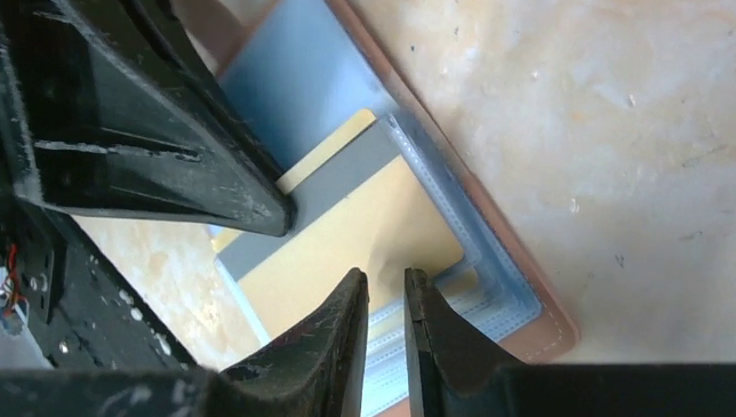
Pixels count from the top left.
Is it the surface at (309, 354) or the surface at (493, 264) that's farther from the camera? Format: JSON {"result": "surface at (493, 264)"}
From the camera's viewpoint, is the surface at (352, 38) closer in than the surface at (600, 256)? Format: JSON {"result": false}
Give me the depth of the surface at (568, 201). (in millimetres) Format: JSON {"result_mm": 131}
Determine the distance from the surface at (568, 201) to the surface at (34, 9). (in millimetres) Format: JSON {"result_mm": 157}
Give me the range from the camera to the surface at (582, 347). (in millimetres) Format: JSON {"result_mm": 132}
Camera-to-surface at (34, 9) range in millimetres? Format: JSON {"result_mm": 143}
